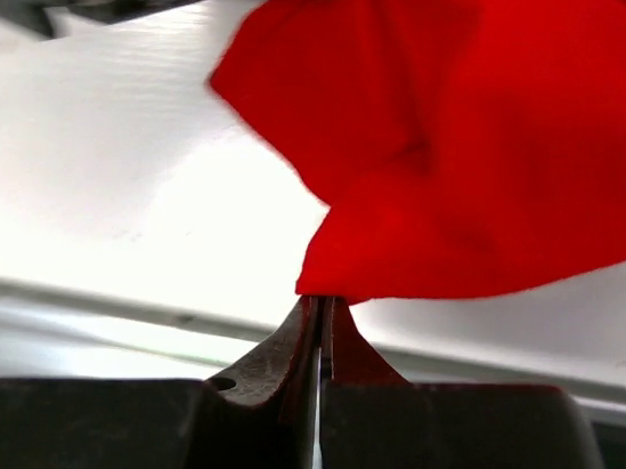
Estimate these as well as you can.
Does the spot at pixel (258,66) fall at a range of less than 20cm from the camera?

yep

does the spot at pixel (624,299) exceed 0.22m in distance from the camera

nope

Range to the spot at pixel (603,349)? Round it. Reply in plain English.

The depth of the spot at pixel (603,349) is 17cm.

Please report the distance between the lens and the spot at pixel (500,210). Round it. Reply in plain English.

The spot at pixel (500,210) is at a depth of 16cm.

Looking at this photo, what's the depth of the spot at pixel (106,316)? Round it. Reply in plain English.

Relative to the camera, the spot at pixel (106,316) sits at a depth of 23cm.

